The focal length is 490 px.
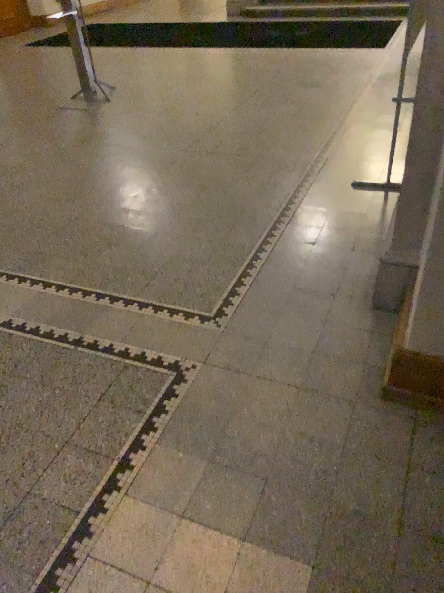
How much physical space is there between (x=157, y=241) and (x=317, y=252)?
90 cm

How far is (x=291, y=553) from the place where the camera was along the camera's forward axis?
4.42ft

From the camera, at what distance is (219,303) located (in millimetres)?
2273

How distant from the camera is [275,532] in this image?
1397mm

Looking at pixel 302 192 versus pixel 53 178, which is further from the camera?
pixel 53 178

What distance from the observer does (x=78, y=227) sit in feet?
9.80

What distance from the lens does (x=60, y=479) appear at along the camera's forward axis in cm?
160

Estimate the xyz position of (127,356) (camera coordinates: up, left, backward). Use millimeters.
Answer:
(-278, 392, -2045)

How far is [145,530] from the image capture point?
1.43m

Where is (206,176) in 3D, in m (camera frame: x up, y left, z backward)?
(0.81, 0.11, -3.46)

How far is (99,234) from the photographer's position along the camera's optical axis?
2896 mm

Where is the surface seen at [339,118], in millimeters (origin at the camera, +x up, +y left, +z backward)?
(1484, -1028, -4230)

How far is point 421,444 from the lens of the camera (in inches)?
63.2

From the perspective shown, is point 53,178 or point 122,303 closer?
point 122,303

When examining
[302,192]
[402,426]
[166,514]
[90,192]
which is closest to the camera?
[166,514]

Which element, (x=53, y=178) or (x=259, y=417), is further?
(x=53, y=178)

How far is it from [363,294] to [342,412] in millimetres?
705

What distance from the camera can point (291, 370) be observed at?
1910 millimetres

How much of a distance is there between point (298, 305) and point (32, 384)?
3.87 feet

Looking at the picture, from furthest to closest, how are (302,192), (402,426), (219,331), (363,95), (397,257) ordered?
1. (363,95)
2. (302,192)
3. (219,331)
4. (397,257)
5. (402,426)

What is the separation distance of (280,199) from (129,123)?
2.20 metres

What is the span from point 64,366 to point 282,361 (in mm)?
896

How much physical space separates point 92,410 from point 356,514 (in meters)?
0.98
